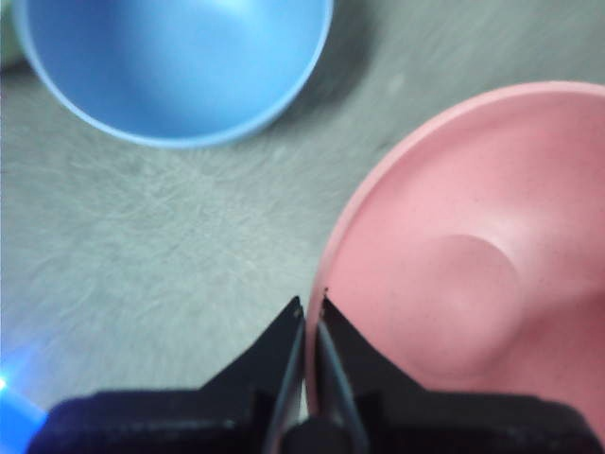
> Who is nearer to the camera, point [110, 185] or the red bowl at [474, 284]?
the red bowl at [474, 284]
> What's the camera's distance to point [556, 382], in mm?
164 millimetres
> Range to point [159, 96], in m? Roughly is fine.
0.25 metres
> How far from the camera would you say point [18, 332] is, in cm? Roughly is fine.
26 centimetres
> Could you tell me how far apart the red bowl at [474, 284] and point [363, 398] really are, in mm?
126 millimetres
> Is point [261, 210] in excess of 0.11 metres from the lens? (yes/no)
yes
